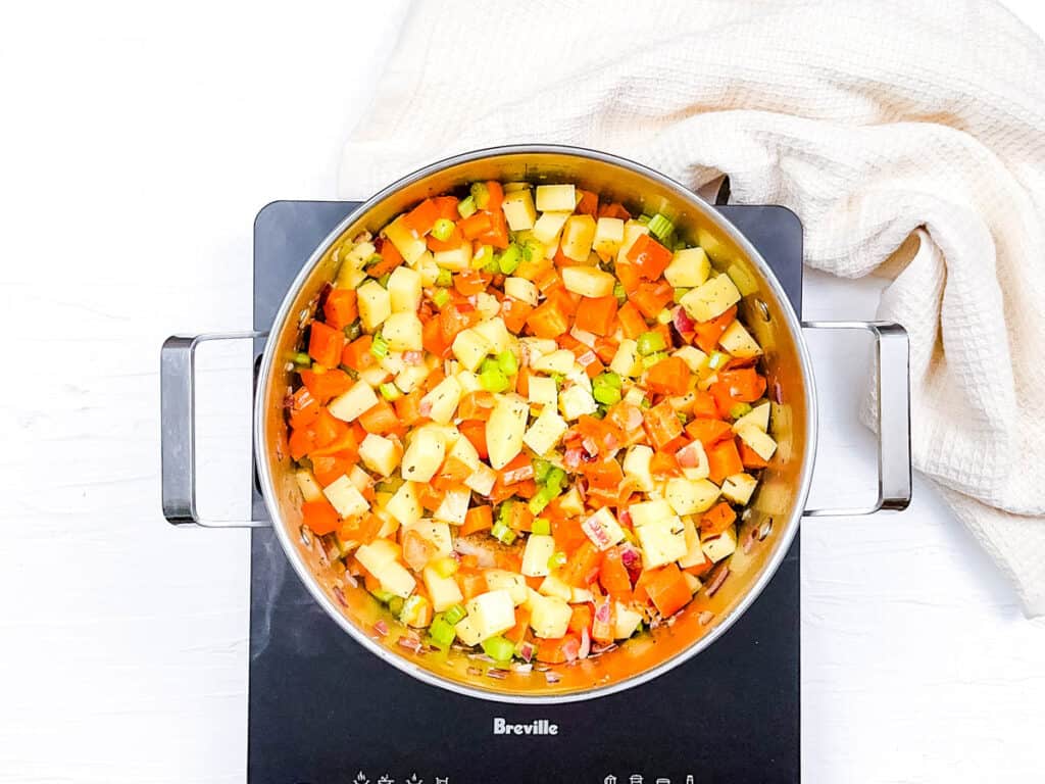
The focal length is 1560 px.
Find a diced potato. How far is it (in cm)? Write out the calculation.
Pixel: (506, 430)
Edges: (496, 468), (514, 395)
Span in the image = sqrt((514 - 496)**2 + (468 - 395)**2) = 75 px
Real span ~ 3.7 cm
Distance from the camera = focal length * real span / span in the image = 1560 * 3.7 / 75 = 77.0 cm
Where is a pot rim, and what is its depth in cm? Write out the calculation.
Pixel: (785, 533)
Edges: (279, 533), (797, 320)
Span in the image = sqrt((797 - 279)**2 + (533 - 320)**2) = 560 px
Real span ~ 25.7 cm
Distance from the camera = focal length * real span / span in the image = 1560 * 25.7 / 560 = 71.6 cm
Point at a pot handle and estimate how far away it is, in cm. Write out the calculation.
Pixel: (185, 429)
Edges: (183, 335), (187, 523)
Span in the image = sqrt((187 - 183)**2 + (523 - 335)**2) = 188 px
Real span ~ 8.8 cm
Distance from the camera = focal length * real span / span in the image = 1560 * 8.8 / 188 = 73.0 cm
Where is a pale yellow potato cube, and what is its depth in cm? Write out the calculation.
Pixel: (710, 298)
Edges: (686, 309), (736, 288)
Span in the image = sqrt((736 - 686)**2 + (309 - 288)**2) = 54 px
Real span ~ 2.7 cm
Distance from the camera = focal length * real span / span in the image = 1560 * 2.7 / 54 = 78.0 cm
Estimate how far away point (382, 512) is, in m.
0.79
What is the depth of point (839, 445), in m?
0.85
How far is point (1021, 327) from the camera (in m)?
0.83
